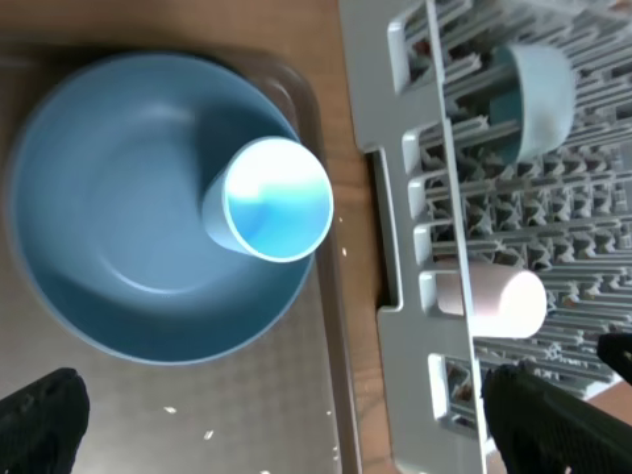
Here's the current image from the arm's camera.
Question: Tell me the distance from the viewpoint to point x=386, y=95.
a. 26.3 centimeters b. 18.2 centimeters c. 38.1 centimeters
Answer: c. 38.1 centimeters

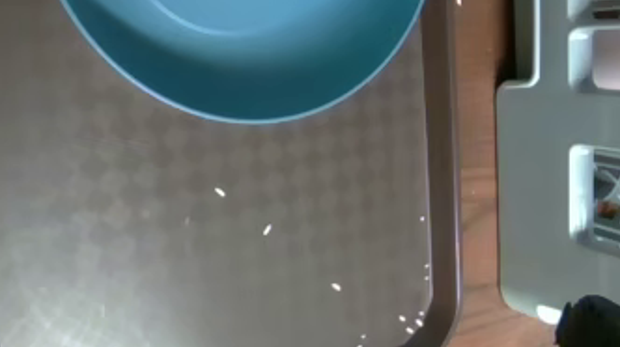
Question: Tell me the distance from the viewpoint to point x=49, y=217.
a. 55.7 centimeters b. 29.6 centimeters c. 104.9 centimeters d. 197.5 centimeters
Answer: b. 29.6 centimeters

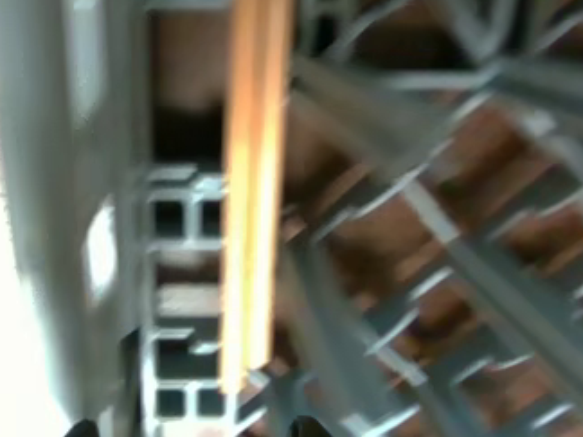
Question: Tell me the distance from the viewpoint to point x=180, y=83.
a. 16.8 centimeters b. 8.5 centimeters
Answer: a. 16.8 centimeters

